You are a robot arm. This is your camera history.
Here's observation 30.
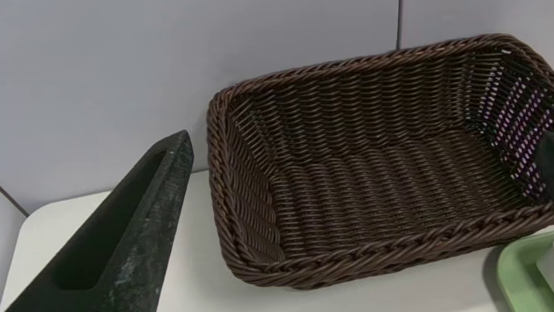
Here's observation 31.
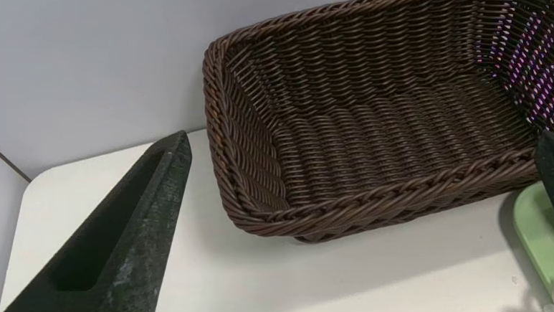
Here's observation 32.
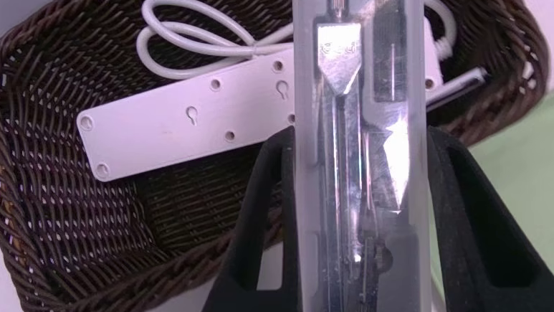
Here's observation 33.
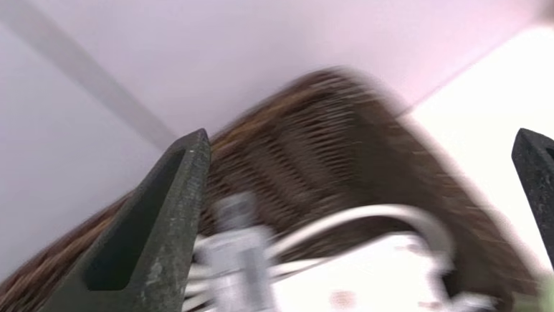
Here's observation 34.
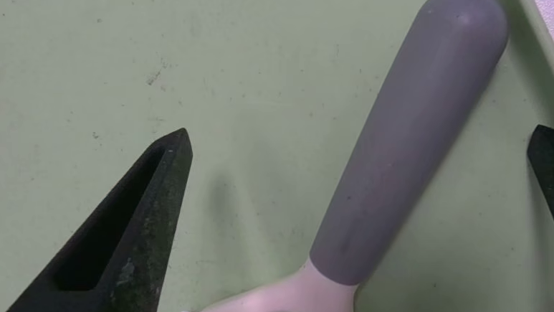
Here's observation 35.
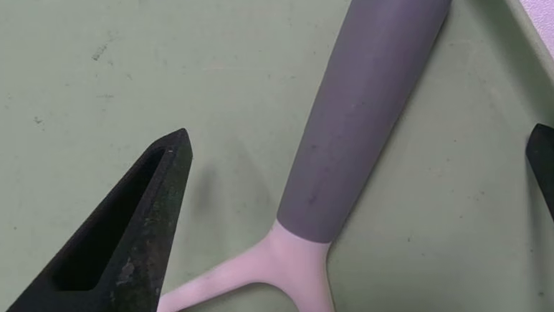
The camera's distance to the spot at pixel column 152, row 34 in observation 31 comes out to 394 mm.
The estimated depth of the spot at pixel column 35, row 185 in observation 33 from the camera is 260 mm.
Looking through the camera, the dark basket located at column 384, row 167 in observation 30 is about 455 mm away.
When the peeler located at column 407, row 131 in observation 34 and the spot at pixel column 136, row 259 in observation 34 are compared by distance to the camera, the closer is the spot at pixel column 136, row 259 in observation 34.
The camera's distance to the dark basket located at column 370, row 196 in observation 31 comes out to 282 mm.
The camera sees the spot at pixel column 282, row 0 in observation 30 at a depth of 370 mm.
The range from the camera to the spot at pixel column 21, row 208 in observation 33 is 267 mm.
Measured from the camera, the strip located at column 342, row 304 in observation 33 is 254 mm away.
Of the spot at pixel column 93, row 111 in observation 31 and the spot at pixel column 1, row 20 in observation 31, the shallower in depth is the spot at pixel column 1, row 20 in observation 31.
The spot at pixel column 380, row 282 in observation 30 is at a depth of 386 mm.
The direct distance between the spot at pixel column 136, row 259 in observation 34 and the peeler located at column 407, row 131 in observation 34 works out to 71 mm.
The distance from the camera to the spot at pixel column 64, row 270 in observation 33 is 295 mm.
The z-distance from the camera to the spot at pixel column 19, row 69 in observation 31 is 403 mm.
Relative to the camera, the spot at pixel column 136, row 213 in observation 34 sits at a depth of 94 mm.
